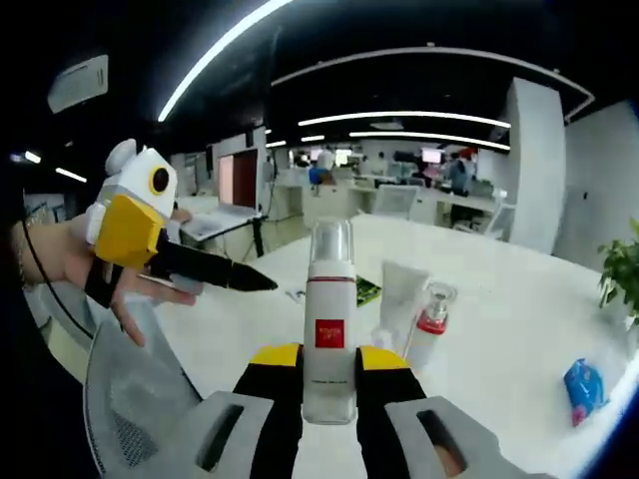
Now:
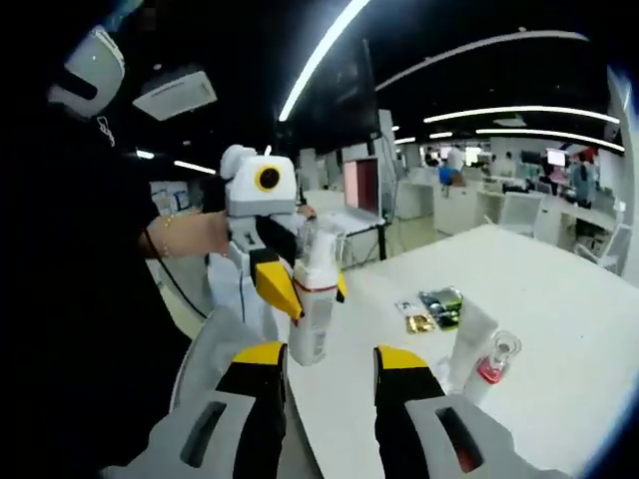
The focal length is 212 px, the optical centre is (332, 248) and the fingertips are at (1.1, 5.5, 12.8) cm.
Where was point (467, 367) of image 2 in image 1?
[405, 327]
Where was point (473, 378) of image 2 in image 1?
[416, 335]
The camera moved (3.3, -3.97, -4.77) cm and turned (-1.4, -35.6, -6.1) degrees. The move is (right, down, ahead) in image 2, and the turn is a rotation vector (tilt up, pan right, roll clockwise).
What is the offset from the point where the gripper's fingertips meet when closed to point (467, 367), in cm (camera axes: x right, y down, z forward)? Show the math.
Same point in image 1: (405, 327)
Lens distortion: too large to triangulate
Depth ≈ 20.1 cm
Right of the camera ≈ 17.7 cm
Down from the camera ≈ 15.6 cm
From the fingertips = (right, down, depth) − fingertips = (17.7, 15.6, 20.1) − (1.1, 5.5, 12.8) = (16.6, 10.1, 7.3) cm
Is that point where the fingertips would close? no
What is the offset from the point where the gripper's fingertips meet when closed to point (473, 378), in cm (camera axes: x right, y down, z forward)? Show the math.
Same point in image 1: (416, 335)
Lens distortion: too large to triangulate
Depth ≈ 18.2 cm
Right of the camera ≈ 17.7 cm
Down from the camera ≈ 16.3 cm
From the fingertips = (right, down, depth) − fingertips = (17.7, 16.3, 18.2) − (1.1, 5.5, 12.8) = (16.6, 10.8, 5.4) cm
Is that point where the fingertips would close? no
